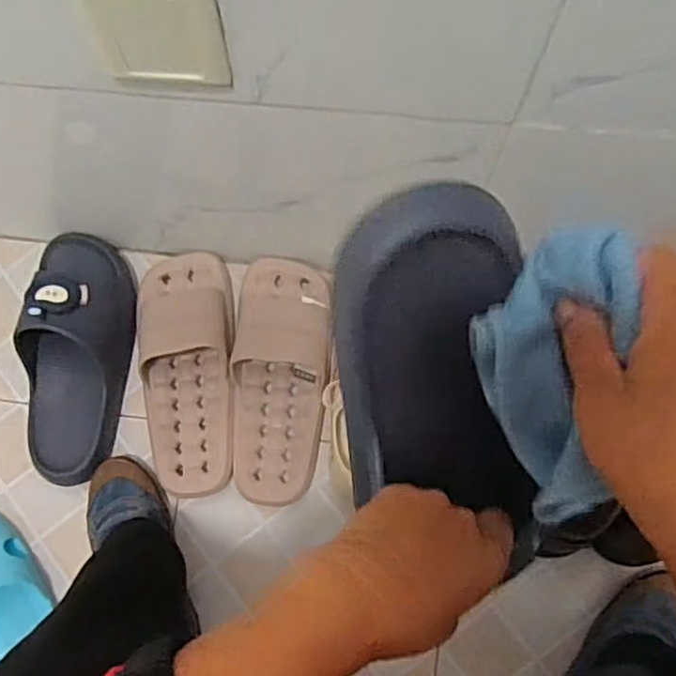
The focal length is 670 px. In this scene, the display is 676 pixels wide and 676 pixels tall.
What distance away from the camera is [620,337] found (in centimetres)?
28.6

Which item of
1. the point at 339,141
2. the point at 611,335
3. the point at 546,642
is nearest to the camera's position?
the point at 611,335

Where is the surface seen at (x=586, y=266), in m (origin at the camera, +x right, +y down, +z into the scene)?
(0.100, -0.027, 0.297)

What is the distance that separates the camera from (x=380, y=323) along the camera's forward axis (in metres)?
0.318

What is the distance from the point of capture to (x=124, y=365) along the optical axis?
764 millimetres

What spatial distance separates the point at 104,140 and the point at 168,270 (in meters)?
0.155

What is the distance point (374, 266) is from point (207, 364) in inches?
19.68

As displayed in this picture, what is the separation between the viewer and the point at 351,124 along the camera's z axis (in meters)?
0.804

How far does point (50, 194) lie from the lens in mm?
827

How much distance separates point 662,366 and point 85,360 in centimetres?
60.3

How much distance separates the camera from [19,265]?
820 millimetres

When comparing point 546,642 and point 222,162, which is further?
point 222,162

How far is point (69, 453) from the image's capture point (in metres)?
0.710

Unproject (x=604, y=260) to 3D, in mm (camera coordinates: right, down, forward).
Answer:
(108, -29, 297)

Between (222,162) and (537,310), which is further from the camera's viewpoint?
(222,162)

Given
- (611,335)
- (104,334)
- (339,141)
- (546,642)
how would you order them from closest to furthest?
(611,335) → (546,642) → (104,334) → (339,141)

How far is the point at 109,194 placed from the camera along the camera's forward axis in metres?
0.811

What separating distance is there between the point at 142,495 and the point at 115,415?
109mm

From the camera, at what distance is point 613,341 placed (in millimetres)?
291

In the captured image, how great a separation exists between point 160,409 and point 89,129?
1.042 feet

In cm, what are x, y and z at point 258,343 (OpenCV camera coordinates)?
(-9.2, 1.0, 76.6)

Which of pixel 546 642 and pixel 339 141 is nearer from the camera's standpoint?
pixel 546 642

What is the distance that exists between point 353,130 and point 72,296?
360 mm
